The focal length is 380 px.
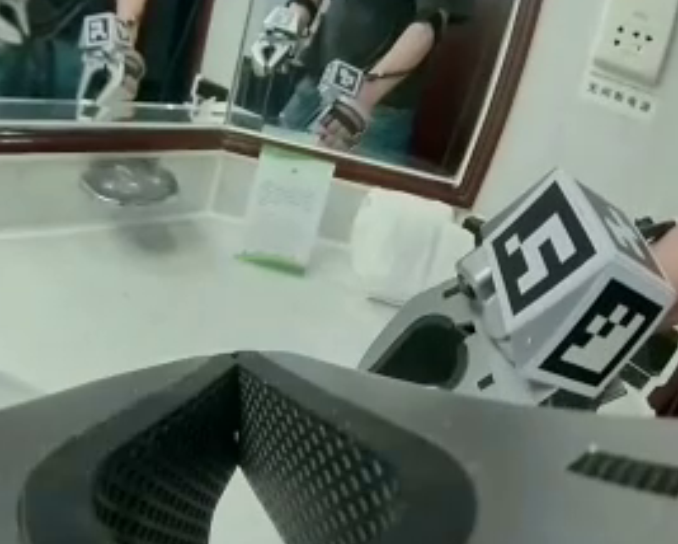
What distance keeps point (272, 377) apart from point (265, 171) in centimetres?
37.5

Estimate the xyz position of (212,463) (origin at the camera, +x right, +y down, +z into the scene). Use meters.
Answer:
(-0.032, 0.056, 0.104)

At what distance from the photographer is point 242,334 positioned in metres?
0.376

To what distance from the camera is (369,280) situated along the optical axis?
0.487 m

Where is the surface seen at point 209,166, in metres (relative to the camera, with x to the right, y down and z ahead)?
(-0.173, -0.139, 0.481)

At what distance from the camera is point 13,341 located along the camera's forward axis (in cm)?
25.3

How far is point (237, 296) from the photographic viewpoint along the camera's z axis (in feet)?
1.372

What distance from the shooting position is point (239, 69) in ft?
1.421

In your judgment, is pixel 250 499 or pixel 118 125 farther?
pixel 118 125

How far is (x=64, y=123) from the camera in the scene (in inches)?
12.28

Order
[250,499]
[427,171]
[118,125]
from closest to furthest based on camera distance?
[250,499] < [118,125] < [427,171]

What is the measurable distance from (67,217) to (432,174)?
0.501 meters

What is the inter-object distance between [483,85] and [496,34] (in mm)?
74

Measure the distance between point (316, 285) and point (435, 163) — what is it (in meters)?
0.257

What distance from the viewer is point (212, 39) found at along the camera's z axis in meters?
0.886

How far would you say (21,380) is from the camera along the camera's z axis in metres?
0.236

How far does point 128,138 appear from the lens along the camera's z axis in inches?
14.61

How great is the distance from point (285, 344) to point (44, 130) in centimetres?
33.7

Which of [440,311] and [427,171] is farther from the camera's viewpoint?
[427,171]

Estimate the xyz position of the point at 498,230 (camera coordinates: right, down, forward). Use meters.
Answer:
(0.090, -0.020, 0.219)

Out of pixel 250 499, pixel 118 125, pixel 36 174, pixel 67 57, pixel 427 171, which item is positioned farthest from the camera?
pixel 67 57

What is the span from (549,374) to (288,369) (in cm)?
13.3

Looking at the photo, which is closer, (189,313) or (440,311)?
(440,311)
